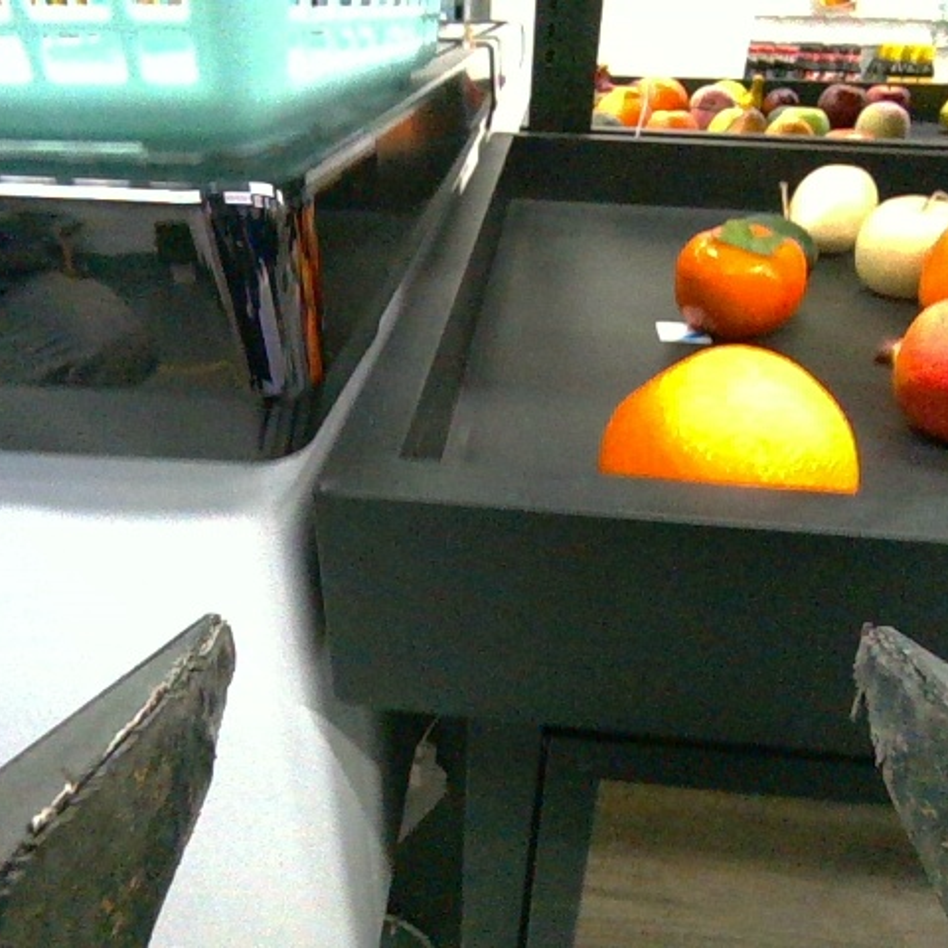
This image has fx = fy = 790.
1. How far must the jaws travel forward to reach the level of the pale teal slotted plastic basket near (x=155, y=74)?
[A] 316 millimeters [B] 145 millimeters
B
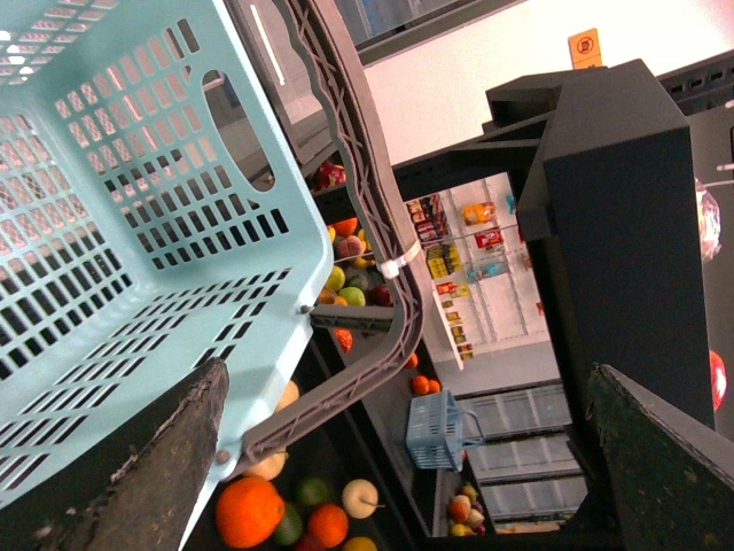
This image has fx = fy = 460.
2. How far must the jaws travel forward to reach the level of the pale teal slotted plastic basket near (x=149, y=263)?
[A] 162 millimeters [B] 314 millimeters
B
